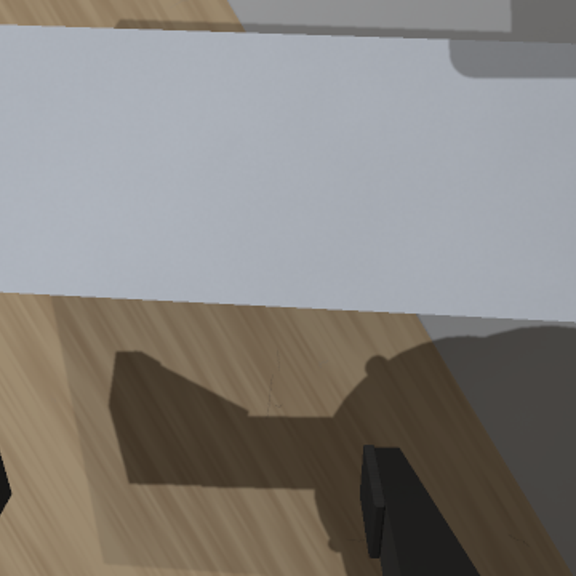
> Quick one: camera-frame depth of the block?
The camera is 4 inches from the block.
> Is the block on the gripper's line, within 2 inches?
No.
